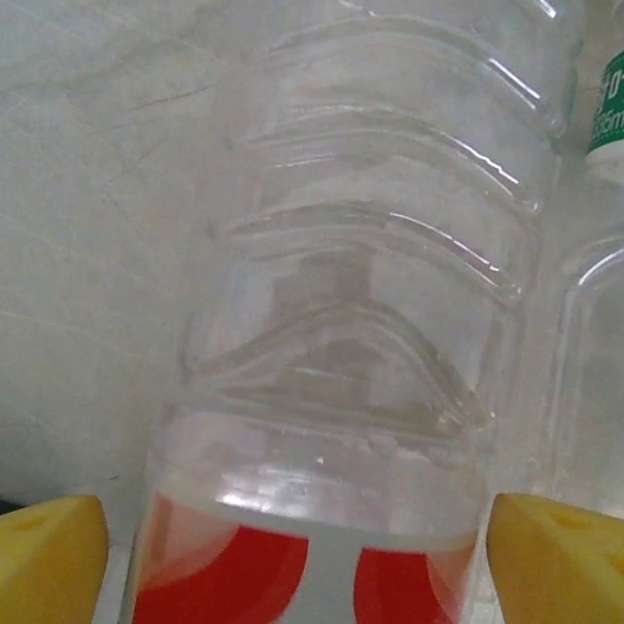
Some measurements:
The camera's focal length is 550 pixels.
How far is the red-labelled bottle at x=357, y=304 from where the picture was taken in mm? 137
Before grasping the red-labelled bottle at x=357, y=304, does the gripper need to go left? nope
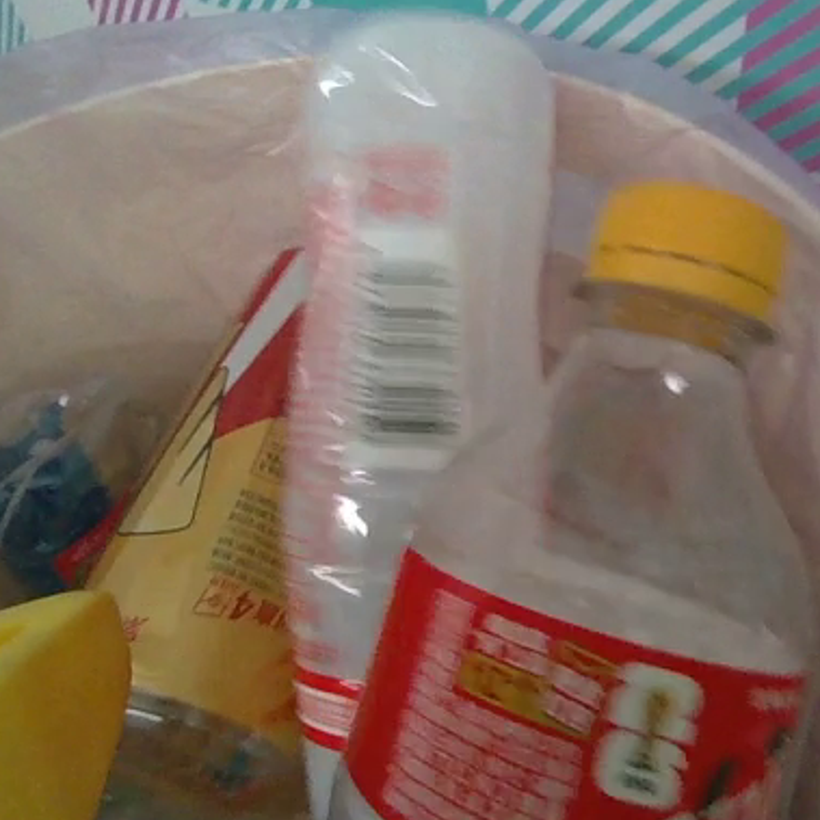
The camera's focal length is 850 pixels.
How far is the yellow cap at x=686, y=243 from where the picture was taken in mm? 128
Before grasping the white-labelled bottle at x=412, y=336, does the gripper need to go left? yep
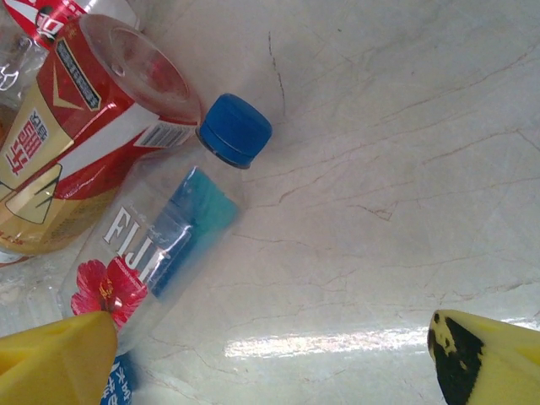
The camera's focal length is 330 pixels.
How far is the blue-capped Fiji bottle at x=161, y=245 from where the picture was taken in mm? 152
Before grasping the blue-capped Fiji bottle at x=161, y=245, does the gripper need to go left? yep
